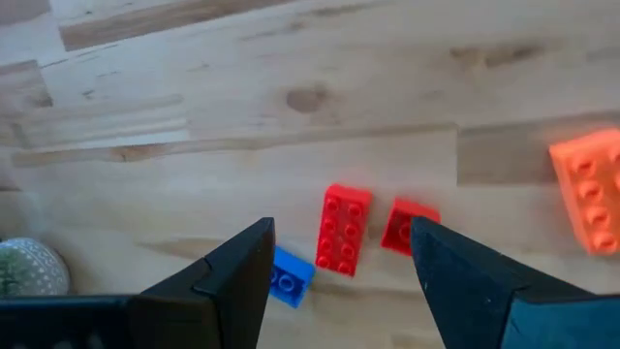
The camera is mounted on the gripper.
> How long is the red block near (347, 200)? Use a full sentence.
The maximum extent of the red block near (347, 200) is roughly 64 mm.
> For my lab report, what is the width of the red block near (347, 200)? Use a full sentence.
The breadth of the red block near (347, 200) is about 30 mm.
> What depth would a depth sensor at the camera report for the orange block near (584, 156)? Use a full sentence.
Seen from the camera, the orange block near (584, 156) lies at a depth of 169 mm.
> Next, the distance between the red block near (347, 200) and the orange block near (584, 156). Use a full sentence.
In the real scene, the red block near (347, 200) and the orange block near (584, 156) are separated by 137 mm, point to point.
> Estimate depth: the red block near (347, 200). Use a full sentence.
The scene depth at the red block near (347, 200) is 222 mm.
